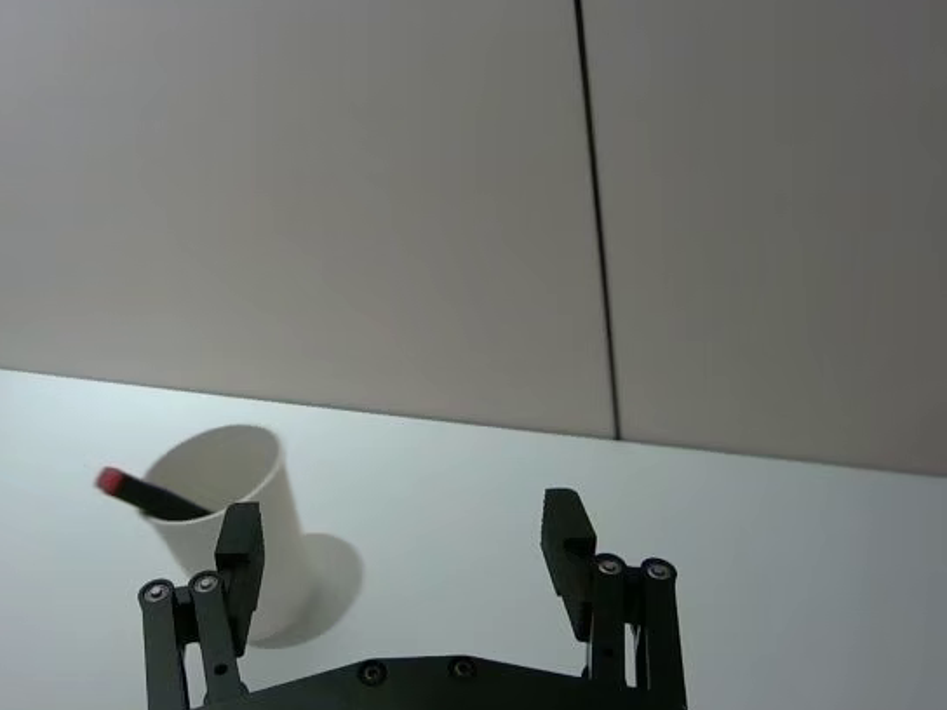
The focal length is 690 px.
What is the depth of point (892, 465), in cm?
42.2
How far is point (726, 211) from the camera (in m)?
0.388
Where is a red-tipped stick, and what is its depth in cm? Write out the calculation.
Position in the image: (138, 489)
Opposite edges: (96, 477), (196, 519)
Span in the image = √((196 - 96)² + (519 - 477)²) = 108 px
True span ≈ 5.9 cm
Distance from the camera = focal length × true span / span in the image = 690 × 5.9 / 108 = 37.7 cm
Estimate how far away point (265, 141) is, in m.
0.514
